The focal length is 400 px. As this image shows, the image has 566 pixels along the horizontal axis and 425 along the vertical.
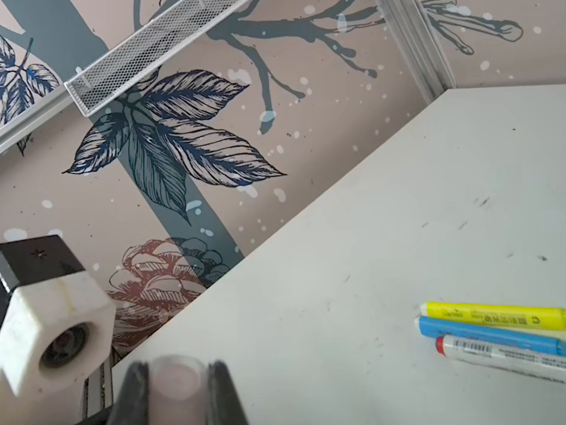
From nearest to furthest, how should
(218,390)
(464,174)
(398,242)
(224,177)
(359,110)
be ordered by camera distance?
(218,390), (398,242), (464,174), (224,177), (359,110)

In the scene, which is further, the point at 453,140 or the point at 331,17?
the point at 331,17

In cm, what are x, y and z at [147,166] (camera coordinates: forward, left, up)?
(63.4, 22.3, 7.0)

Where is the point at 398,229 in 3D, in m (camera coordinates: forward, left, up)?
(0.545, -0.129, -0.014)

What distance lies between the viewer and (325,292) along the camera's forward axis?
1.705 ft

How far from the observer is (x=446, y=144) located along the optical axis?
0.635 metres

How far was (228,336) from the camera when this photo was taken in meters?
0.541

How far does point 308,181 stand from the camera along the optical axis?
0.764 m

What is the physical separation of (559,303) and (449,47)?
0.494m

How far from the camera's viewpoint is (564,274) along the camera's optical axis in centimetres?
40.6

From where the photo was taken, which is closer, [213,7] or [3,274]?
[3,274]

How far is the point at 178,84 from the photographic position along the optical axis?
62.6 centimetres

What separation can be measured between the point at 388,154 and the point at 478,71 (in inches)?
8.14

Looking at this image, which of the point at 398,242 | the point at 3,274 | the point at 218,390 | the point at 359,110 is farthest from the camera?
the point at 359,110

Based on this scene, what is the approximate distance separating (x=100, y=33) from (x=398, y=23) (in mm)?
521

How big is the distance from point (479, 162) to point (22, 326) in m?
0.558

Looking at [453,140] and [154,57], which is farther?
[453,140]

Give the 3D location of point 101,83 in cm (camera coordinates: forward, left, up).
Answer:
(52.1, 25.9, 17.3)

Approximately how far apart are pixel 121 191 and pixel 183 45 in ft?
0.802

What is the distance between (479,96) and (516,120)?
0.107m

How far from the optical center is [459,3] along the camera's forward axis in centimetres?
68.5

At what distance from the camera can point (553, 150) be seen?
1.716 ft

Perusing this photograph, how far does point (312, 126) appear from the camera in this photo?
0.744 meters
